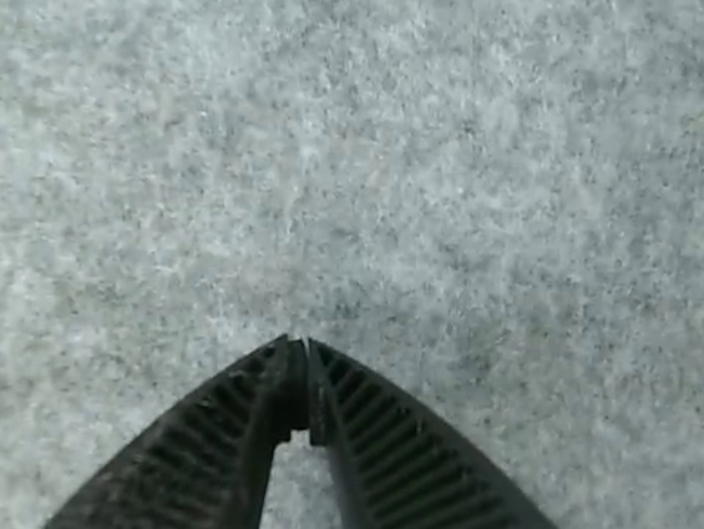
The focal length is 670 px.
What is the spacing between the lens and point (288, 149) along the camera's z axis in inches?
6.41

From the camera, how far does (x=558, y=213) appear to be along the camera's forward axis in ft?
0.52

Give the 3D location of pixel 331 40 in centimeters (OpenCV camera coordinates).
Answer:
(-0.5, -5.4, 16.3)

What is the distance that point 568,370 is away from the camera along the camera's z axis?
0.509 feet

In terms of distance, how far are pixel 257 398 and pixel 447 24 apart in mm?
102

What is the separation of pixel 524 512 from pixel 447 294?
0.07 metres

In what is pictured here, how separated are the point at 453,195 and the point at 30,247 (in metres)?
0.10

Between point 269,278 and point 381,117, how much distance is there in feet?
0.16

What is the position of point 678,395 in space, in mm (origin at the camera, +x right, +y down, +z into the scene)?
(74, 30, 153)

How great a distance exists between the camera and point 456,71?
6.35 inches

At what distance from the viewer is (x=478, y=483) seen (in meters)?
0.10

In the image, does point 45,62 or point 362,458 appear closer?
point 362,458

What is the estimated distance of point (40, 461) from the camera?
0.529 ft

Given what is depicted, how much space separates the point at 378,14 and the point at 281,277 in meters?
0.07

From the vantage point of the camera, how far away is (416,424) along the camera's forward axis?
109 mm

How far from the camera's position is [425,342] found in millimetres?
158

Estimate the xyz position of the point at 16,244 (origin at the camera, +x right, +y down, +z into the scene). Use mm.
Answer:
(-81, -5, 164)

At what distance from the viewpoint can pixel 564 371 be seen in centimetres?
15.5

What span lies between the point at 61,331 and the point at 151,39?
0.07 meters

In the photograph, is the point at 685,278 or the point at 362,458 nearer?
the point at 362,458

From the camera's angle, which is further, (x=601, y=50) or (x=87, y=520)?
(x=601, y=50)
